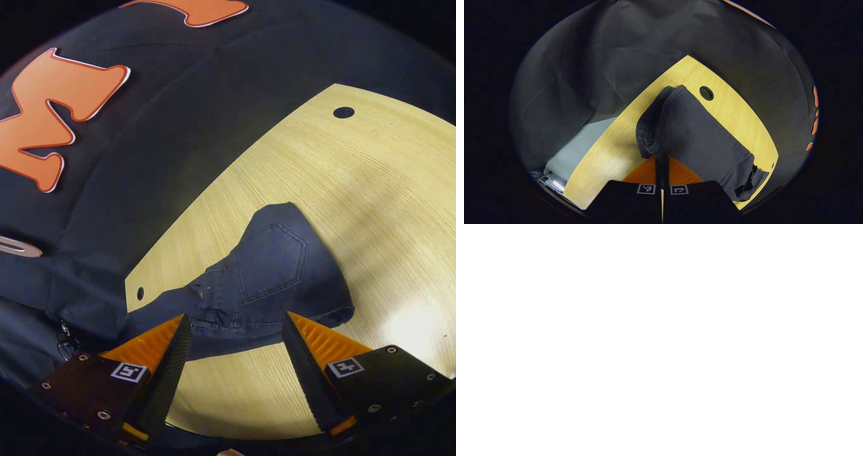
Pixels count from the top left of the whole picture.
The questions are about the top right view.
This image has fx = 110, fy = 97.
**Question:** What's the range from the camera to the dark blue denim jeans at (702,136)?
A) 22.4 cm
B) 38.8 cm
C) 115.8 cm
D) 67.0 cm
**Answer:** A

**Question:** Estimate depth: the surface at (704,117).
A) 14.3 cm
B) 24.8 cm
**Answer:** B

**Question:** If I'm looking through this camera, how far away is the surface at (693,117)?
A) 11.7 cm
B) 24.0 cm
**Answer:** B

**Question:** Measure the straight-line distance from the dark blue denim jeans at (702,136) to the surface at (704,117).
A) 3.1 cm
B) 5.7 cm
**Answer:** B

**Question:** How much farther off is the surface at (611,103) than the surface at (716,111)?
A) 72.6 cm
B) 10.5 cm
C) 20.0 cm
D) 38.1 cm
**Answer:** D

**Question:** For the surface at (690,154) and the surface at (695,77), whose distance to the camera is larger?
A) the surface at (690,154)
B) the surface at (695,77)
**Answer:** B

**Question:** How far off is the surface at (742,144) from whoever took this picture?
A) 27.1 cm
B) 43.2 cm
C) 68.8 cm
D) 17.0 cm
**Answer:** A

